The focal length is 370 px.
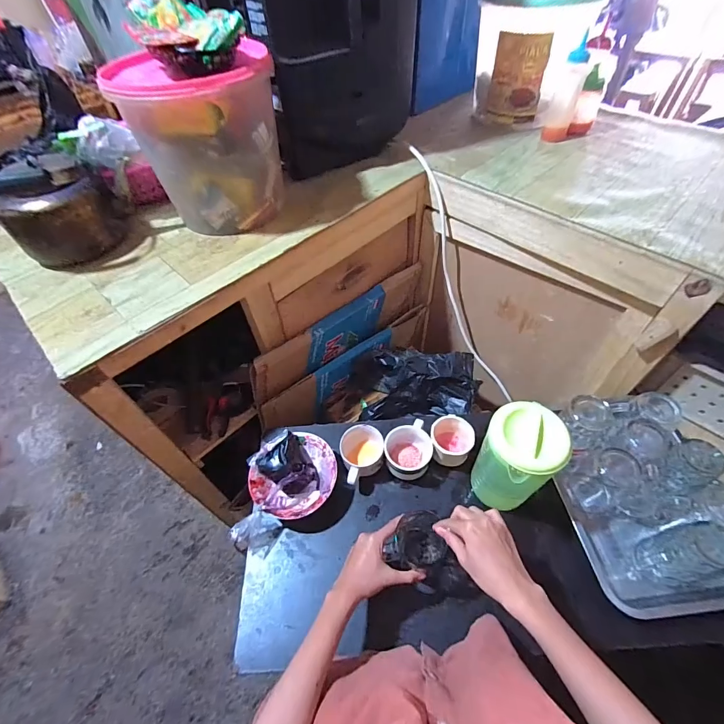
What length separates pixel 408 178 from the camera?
0.78 meters

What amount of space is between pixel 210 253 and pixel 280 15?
39.4cm

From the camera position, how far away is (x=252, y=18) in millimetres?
659

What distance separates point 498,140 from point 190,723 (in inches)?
68.22

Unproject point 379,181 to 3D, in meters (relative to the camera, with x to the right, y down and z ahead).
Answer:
(0.037, -0.380, 0.772)

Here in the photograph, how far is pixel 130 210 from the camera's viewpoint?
0.66 metres

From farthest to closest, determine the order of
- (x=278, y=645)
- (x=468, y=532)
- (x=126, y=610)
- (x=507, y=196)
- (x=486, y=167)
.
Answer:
1. (x=126, y=610)
2. (x=486, y=167)
3. (x=507, y=196)
4. (x=278, y=645)
5. (x=468, y=532)

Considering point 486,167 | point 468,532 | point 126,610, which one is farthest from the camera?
point 126,610

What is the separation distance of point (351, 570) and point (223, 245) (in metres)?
0.57

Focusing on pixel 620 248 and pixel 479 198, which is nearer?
pixel 620 248

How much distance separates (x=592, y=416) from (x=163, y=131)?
2.704ft

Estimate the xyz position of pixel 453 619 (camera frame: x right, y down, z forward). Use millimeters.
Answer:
(139, 393, 560)

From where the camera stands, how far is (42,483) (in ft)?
4.49

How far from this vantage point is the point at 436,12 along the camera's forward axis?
963mm

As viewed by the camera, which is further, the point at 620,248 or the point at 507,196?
the point at 507,196

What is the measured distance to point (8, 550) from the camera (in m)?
1.23

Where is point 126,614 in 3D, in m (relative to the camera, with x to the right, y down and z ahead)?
(-0.725, 0.776, 1.130)

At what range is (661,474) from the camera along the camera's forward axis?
23.00 inches

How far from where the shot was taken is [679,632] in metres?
0.53

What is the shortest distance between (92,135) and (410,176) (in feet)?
1.90

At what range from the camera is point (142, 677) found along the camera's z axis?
105.7 cm

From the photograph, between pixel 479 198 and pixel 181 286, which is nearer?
pixel 181 286

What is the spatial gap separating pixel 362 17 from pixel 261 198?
1.129ft
